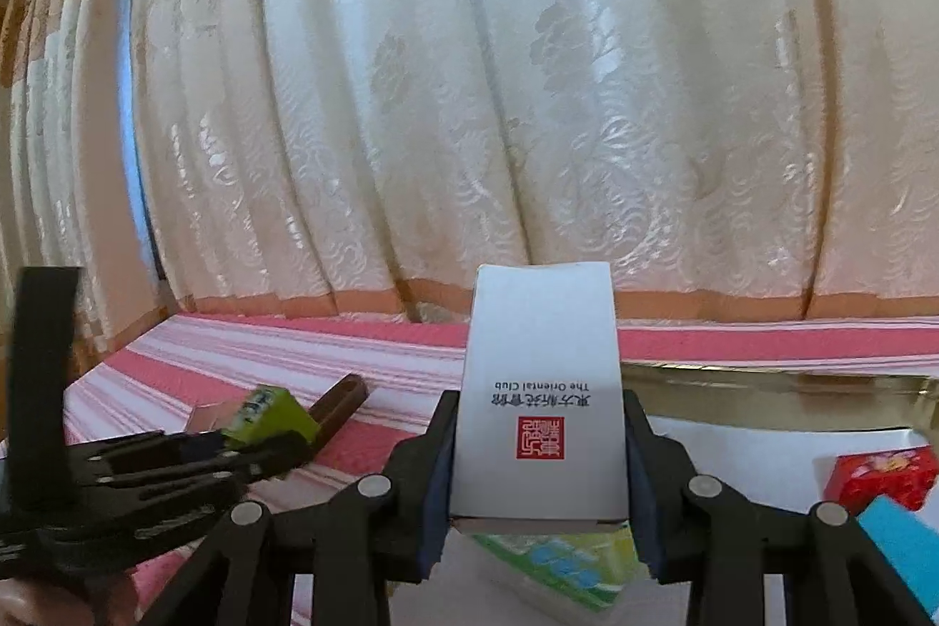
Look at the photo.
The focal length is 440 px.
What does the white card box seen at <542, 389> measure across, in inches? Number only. 1.5
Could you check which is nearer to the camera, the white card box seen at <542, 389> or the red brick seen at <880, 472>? white card box
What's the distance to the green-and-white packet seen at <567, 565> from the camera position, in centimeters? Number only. 15.3
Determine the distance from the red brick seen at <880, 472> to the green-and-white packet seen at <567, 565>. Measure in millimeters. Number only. 160
